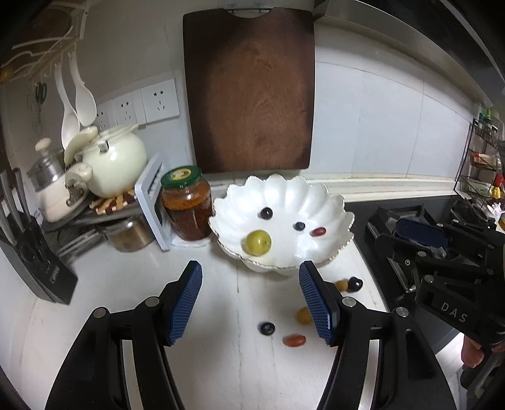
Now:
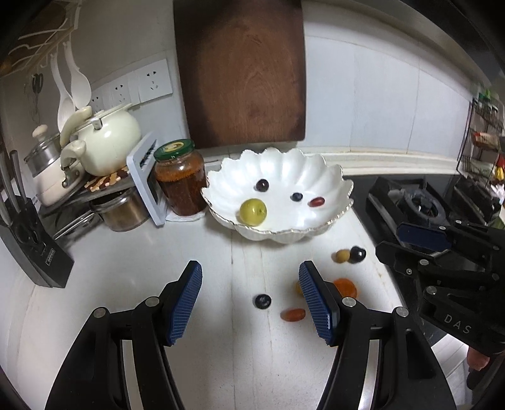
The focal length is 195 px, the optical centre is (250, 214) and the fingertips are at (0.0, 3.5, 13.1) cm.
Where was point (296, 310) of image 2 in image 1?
[298, 336]
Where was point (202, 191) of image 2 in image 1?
[209, 221]
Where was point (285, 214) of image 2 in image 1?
[288, 244]
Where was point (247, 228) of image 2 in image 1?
[253, 261]
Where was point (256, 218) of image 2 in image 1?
[261, 249]
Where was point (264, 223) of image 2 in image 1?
[268, 253]
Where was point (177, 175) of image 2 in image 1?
[185, 203]
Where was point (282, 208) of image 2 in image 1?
[285, 238]
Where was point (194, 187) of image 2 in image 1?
[201, 215]
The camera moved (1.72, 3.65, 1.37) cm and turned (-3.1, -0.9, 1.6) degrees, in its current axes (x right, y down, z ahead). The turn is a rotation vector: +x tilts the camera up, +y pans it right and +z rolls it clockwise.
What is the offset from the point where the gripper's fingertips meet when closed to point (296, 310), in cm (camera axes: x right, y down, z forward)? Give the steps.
Same point in image 1: (298, 336)
Lens distortion: too large to triangulate
Depth ≈ 22.6 cm
Right of the camera ≈ 6.0 cm
Down from the camera ≈ 12.5 cm
From the fingertips = (right, down, depth) - fingertips = (6.0, 12.5, 22.6) - (0.0, 3.5, 13.1) = (6.0, 9.0, 9.5) cm
Between the fingers? no
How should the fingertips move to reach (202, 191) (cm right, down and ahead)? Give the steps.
Same point in image 1: (209, 221)
Lens distortion: small
Corrected for the turn = (209, 221) rotated by (3.1, 0.9, -1.6) degrees = (212, 212)
Parallax in y = 212 - 191 = 21 px
Pixels from centre = 212 - 214 = -2 px
Depth = (focal length * move down - pixels from centre * move ahead) / parallax = (195 * 3.65 - (-2) * 1.37) / 21 = (711.75 - (-2.74)) / 21 = 714.49 / 21 = 34.0 cm
Right of the camera ≈ -8.6 cm
Down from the camera ≈ -4.0 cm
From the fingertips = (right, down, depth) - fingertips = (-8.6, -4.0, 34.0) - (0.0, 3.5, 13.1) = (-8.6, -7.5, 20.9) cm
Between the fingers? no
